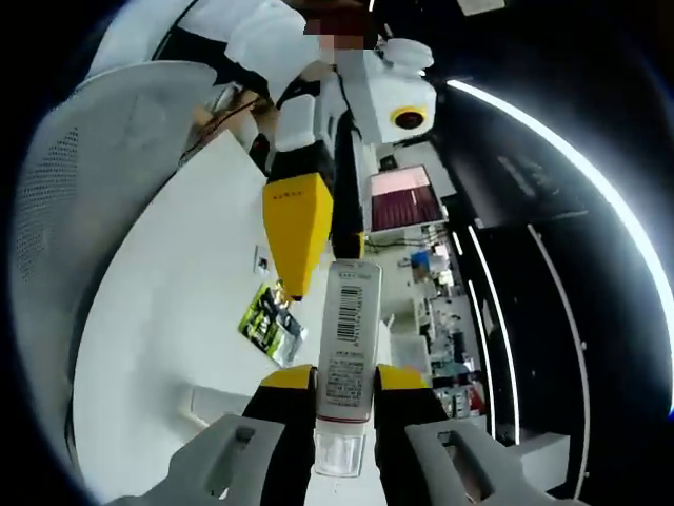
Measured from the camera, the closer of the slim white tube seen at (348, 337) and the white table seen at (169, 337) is the slim white tube.
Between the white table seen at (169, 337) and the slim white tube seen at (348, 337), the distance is 26 centimetres.
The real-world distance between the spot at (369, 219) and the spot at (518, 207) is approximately 44 centimetres.
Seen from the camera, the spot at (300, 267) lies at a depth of 8 centimetres.
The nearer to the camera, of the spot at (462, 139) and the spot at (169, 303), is the spot at (169, 303).
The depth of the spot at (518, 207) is 41 centimetres.
